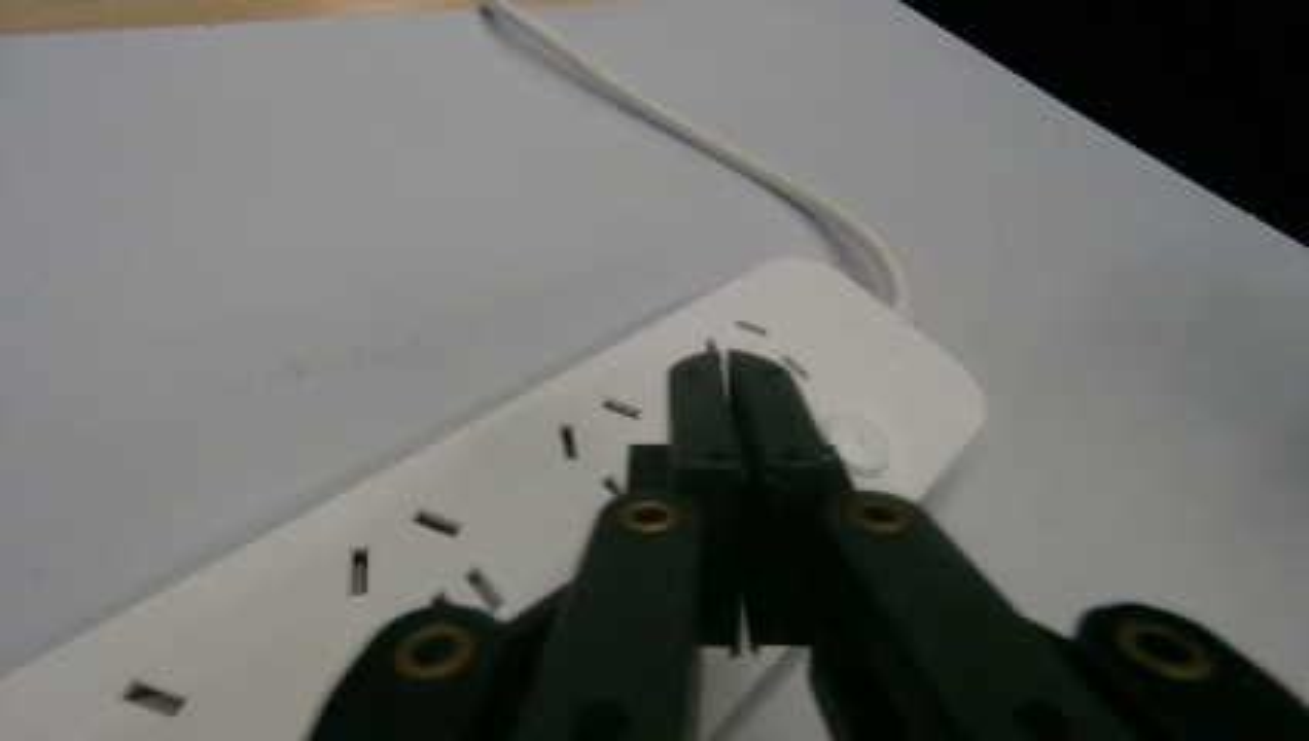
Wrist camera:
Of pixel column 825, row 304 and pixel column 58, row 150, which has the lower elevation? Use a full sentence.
Of pixel column 825, row 304 and pixel column 58, row 150, pixel column 58, row 150 is lower.

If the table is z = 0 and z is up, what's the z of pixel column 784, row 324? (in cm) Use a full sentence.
Measured up from the table, pixel column 784, row 324 is at 3.1cm.

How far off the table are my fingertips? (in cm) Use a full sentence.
To bring its tips level with the table, the hand must descend 5.1cm.

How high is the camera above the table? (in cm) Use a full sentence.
The lens's height over the table is 13.8cm.

